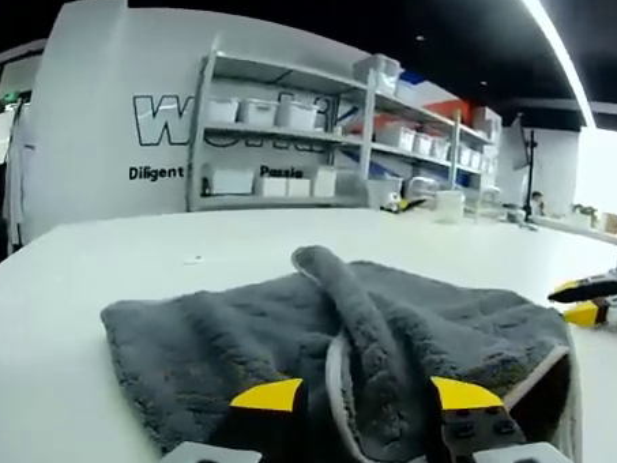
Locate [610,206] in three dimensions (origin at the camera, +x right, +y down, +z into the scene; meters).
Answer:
(5.370, -0.645, 3.039)

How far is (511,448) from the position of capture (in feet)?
0.15

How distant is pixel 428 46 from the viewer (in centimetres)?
280.5

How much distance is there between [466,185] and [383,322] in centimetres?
506.2

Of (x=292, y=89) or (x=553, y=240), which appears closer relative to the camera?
(x=553, y=240)

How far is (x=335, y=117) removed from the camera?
3.02m

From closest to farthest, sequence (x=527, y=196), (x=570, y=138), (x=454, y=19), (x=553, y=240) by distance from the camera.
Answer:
1. (x=553, y=240)
2. (x=527, y=196)
3. (x=454, y=19)
4. (x=570, y=138)

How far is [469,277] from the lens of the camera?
393mm

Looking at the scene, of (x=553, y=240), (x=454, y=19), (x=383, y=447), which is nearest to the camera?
(x=383, y=447)

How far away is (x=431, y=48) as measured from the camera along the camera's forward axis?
283.0 centimetres

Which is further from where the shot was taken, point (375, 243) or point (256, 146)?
point (256, 146)

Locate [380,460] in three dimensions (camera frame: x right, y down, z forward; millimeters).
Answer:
(22, 84, 79)

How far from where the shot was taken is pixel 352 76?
3055 mm

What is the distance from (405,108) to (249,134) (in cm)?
173.1

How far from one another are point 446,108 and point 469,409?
4939 millimetres

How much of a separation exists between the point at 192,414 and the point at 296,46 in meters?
3.29

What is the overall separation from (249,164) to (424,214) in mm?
1912

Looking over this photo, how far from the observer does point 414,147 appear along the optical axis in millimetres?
2987

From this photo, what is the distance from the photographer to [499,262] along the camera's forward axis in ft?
1.60

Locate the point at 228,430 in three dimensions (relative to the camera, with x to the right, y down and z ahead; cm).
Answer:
(-2.9, 6.1, 7.3)

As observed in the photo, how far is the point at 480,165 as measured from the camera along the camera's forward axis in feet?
12.40

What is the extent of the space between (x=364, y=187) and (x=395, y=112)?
1432 millimetres

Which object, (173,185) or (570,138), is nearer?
(173,185)
